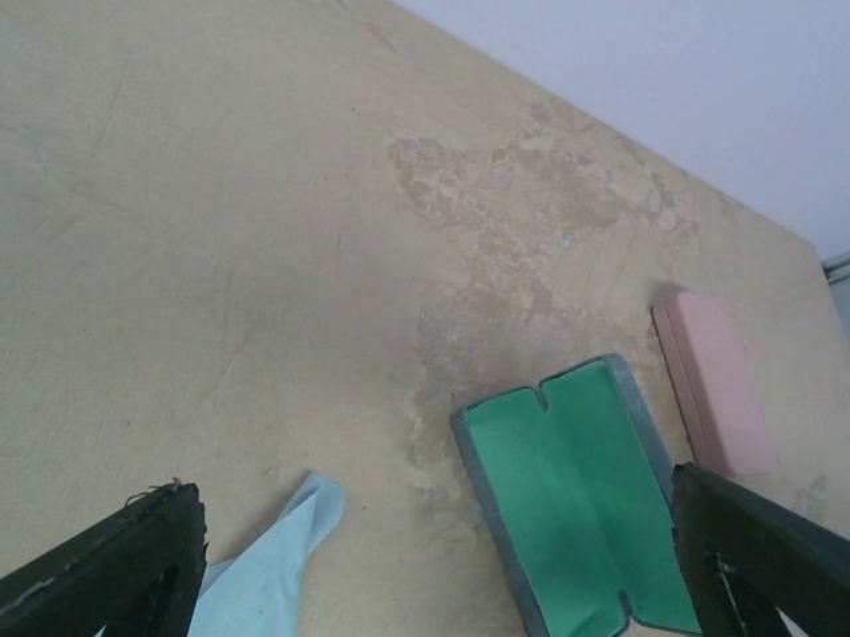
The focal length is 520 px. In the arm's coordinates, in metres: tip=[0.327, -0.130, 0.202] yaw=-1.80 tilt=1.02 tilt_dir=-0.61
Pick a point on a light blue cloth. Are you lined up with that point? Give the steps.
Light blue cloth: pixel (249, 591)
Going straight down, the gripper lands at: (227, 550)
Offset right in the image ≈ 0.011 m
Offset up in the image ≈ -0.017 m
Image right, in the arm's axes = (cos(yaw), sin(yaw)) = (cos(-1.80), sin(-1.80)) = (-0.227, -0.974)
Image up, in the arm's axes = (-sin(yaw), cos(yaw)) = (0.974, -0.227)
Move = offset right × image right + offset up × image up = 0.011 × (-0.227, -0.974) + (-0.017) × (0.974, -0.227) = (-0.019, -0.007) m
New position = tip + move = (0.327, -0.130) + (-0.019, -0.007) = (0.308, -0.137) m
Distance to move = √((-0.019)² + (-0.007)²) = 0.02025 m
Lined up (within 0.02 m)? 0.02025 ≥ 0.02, so no
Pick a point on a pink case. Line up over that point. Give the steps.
Pink case: pixel (700, 344)
Going straight down, the gripper lands at: (227, 550)
Offset right in the image ≈ 0.358 m
Offset up in the image ≈ 0.170 m
Image right, in the arm's axes = (cos(yaw), sin(yaw)) = (cos(-1.80), sin(-1.80)) = (-0.227, -0.974)
Image up, in the arm's axes = (-sin(yaw), cos(yaw)) = (0.974, -0.227)
Move = offset right × image right + offset up × image up = 0.358 × (-0.227, -0.974) + 0.170 × (0.974, -0.227) = (0.084, -0.387) m
New position = tip + move = (0.327, -0.130) + (0.084, -0.387) = (0.411, -0.517) m
Distance to move = √(0.084² + (-0.387)²) = 0.396 m
Lined up before the move (within 0.02 m)? 0.396 ≥ 0.02, so no
